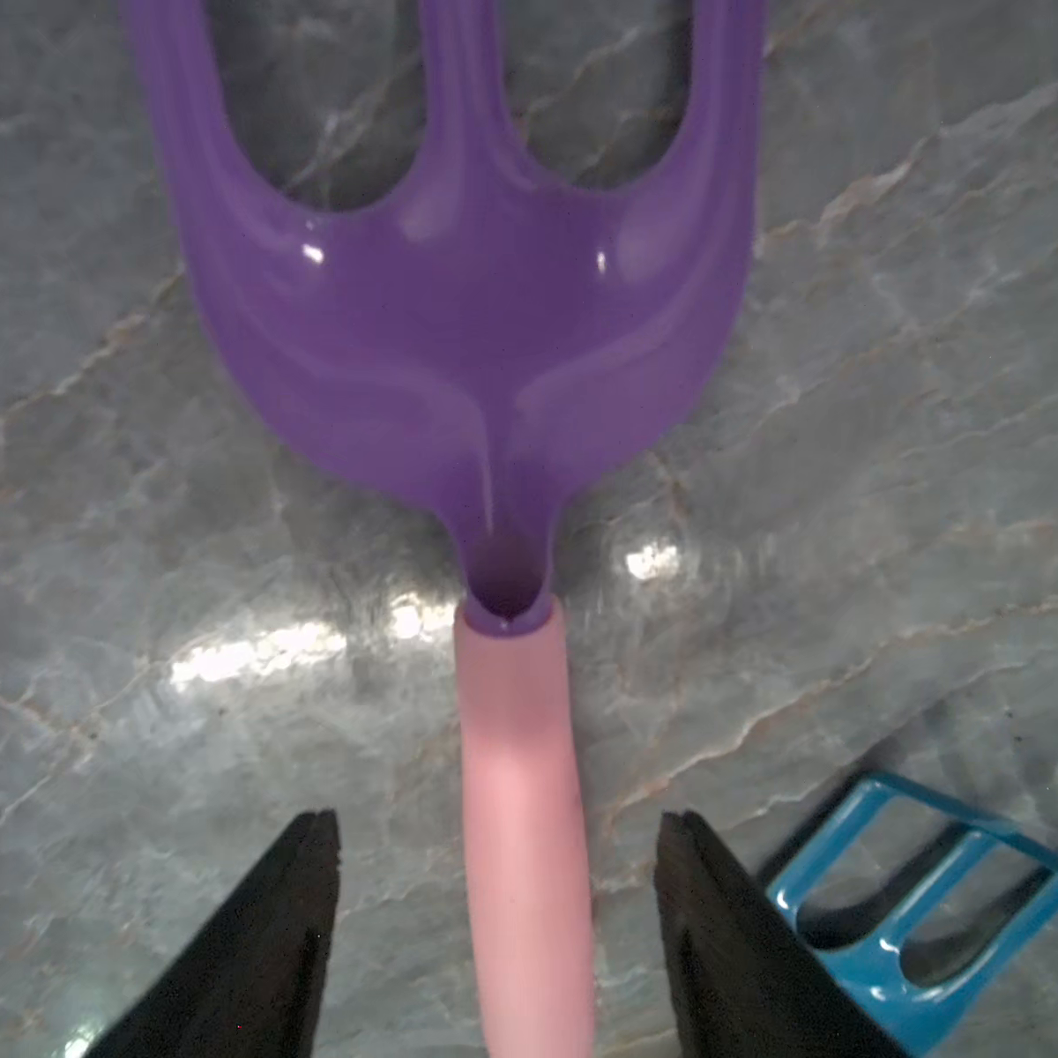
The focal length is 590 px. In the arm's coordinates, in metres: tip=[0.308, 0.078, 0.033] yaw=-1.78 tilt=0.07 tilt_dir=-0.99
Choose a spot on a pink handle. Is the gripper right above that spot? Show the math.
Pink handle: pixel (523, 812)
Where the gripper would land: (494, 835)
Offset right in the image ≈ 0.004 m
Offset up in the image ≈ 0.005 m
Image right, in the arm's axes = (cos(yaw), sin(yaw)) = (cos(-1.78), sin(-1.78)) = (-0.208, -0.978)
Image up, in the arm's axes = (-sin(yaw), cos(yaw)) = (0.978, -0.208)
Move = offset right * image right + offset up * image up = 0.004 * (-0.208, -0.978) + 0.005 * (0.978, -0.208) = (0.004, -0.005) m
Target = tip + move = (0.308, 0.078) + (0.004, -0.005) = (0.312, 0.073) m
Distance to move = sqrt(0.004^2 + (-0.005)^2) = 0.006 m
Lined up (within 0.02 m)? 0.006 < 0.02, so yes
